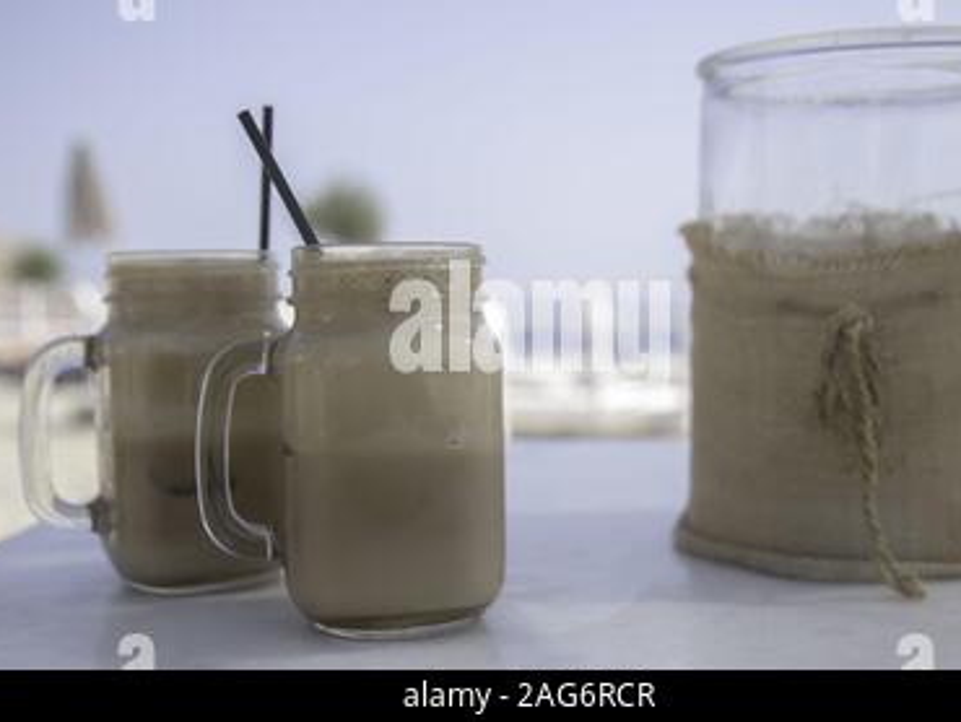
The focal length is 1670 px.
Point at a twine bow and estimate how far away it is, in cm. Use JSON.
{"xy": [861, 427], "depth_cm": 63.2}
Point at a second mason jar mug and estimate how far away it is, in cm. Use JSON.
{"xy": [375, 442], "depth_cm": 56.8}
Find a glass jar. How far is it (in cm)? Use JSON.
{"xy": [876, 302], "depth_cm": 63.7}
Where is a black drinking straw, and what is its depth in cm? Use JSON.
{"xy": [266, 183], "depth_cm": 63.1}
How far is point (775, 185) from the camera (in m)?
0.67
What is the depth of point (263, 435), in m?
0.63
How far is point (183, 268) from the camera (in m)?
0.63
